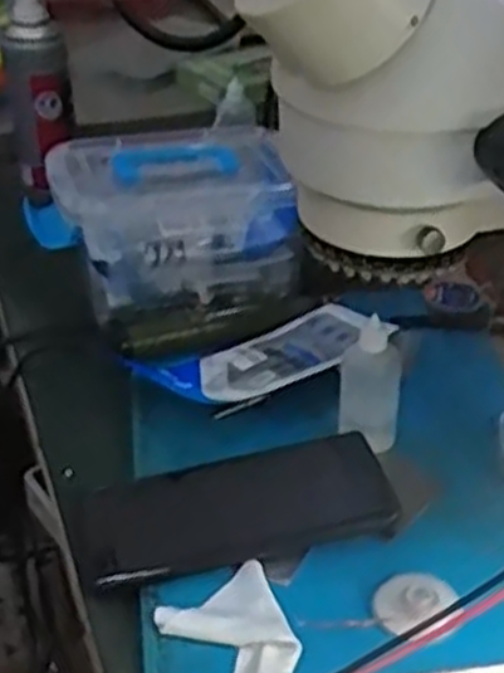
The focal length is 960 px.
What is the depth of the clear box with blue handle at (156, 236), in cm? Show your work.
Endpoints: (54, 204), (296, 204)
Real size: about 17.6 cm
Size in pixels = 296 - 54 = 242 px
Depth = focal length * real size / size in pixels = 960 * 17.6 / 242 = 69.8 cm
